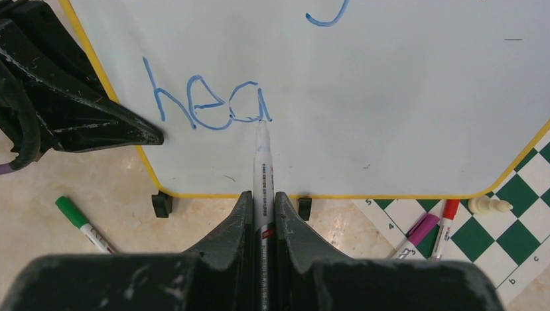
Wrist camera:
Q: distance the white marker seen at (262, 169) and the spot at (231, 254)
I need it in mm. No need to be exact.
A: 74
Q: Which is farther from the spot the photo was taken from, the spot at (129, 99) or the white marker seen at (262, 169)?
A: spot at (129, 99)
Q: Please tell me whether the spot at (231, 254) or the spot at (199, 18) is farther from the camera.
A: spot at (199, 18)
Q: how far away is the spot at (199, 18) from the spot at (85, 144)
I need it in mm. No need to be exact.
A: 148
